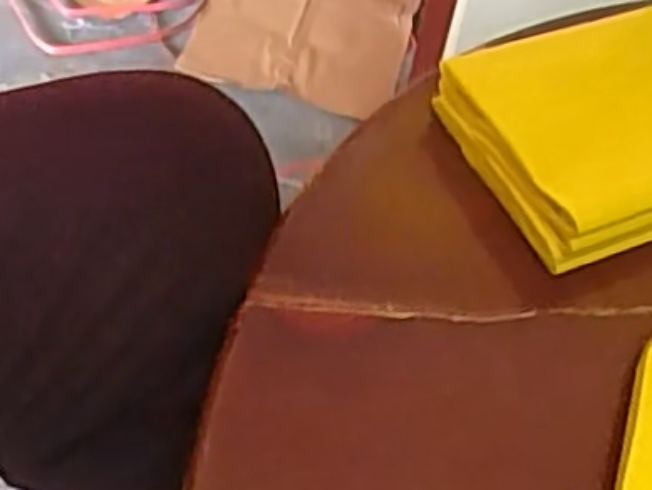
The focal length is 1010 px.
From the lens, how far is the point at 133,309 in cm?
41.2

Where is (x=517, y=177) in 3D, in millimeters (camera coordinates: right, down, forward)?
(92, -33, 490)

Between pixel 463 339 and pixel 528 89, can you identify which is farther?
pixel 528 89

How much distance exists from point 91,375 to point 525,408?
181 mm

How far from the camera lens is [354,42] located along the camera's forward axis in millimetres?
1294

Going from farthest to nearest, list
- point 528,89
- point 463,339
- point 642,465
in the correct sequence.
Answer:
point 528,89
point 463,339
point 642,465

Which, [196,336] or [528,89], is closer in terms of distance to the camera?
[196,336]

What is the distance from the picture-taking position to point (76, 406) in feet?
1.348

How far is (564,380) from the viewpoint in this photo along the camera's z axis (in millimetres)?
450

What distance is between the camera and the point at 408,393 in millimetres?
438

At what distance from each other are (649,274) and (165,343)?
238 mm

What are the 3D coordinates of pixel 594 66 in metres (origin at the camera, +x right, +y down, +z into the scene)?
(0.139, -0.093, 0.524)

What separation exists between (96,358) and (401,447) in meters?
0.128

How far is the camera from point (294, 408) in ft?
1.410

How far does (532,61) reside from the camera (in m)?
0.529

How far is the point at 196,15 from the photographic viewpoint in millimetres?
1294

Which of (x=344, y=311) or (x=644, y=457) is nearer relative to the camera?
(x=644, y=457)

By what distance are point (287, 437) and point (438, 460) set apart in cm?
6.1

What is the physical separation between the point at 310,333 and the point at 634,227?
0.529ft

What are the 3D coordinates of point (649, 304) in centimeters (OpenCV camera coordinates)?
(15.1, 2.7, 48.6)

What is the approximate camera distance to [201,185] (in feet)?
1.446

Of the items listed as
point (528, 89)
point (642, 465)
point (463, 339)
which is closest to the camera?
point (642, 465)

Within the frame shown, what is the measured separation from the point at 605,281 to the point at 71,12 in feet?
3.277
